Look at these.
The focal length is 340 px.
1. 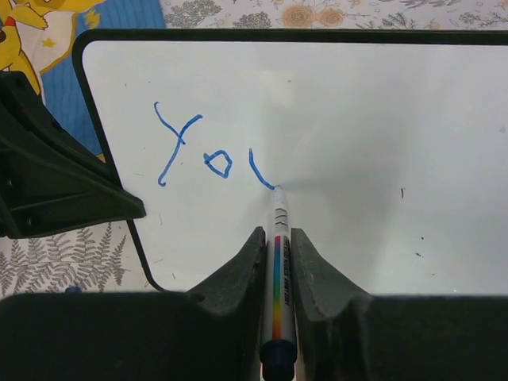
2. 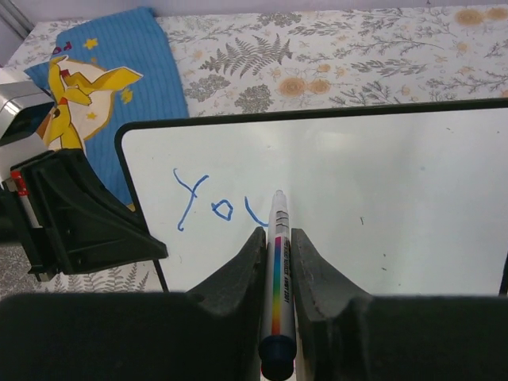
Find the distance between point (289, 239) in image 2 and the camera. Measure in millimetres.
140 millimetres

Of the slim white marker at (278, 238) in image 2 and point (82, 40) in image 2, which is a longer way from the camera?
Point (82, 40) in image 2

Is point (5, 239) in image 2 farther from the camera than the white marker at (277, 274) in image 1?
Yep

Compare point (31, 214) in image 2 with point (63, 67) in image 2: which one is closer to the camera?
Point (31, 214) in image 2

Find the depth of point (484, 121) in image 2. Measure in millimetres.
202 millimetres

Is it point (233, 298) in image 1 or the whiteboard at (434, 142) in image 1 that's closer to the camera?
Point (233, 298) in image 1

